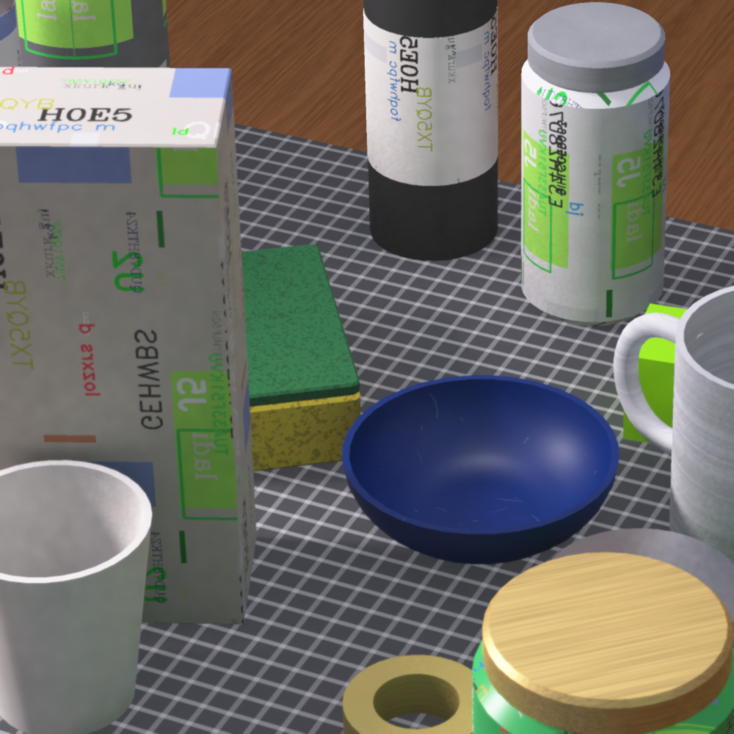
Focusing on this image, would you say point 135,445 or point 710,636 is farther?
point 135,445

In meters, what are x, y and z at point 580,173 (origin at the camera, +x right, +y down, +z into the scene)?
(0.092, -0.083, 1.376)

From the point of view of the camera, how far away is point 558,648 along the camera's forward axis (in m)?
1.02

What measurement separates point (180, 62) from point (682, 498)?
190.7 cm

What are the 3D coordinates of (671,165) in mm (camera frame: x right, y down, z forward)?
(278, -184, 2928)

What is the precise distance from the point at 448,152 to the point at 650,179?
103 millimetres

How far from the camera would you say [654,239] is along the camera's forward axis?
1.41m

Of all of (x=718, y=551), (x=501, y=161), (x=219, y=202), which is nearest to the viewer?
(x=219, y=202)

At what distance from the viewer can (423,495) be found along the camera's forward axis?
1.31 metres

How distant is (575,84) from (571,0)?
187.2cm

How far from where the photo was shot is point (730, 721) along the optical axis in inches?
40.22

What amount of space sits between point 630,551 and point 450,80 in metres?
0.29

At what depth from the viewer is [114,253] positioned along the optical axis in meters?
1.16

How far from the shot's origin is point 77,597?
115.1 cm

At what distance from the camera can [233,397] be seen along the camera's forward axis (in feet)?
3.94

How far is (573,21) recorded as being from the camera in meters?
1.38

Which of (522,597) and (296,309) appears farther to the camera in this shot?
(296,309)
